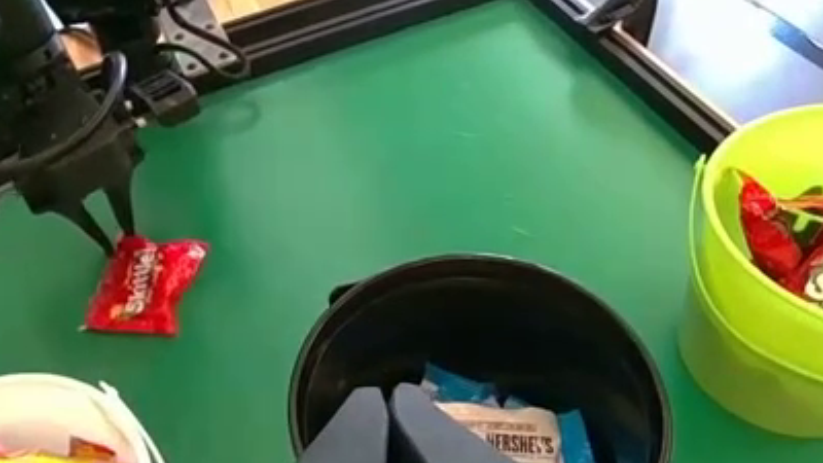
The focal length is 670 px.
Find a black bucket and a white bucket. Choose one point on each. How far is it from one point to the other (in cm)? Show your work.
Black bucket: pixel (482, 313), depth ≈ 32.6 cm
White bucket: pixel (29, 410), depth ≈ 31.0 cm
Offset across the image ≈ 21.9 cm
Depth offset = 32.6 − 31.0 = 1.6 cm
Straight-line distance = √(offset across the image² + depth offset²) = √(21.9² + 1.6²) = 22.0 cm
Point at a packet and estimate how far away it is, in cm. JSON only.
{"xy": [153, 270], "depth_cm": 46.9}
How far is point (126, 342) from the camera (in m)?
0.449
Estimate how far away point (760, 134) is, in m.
0.336
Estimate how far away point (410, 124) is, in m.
0.545
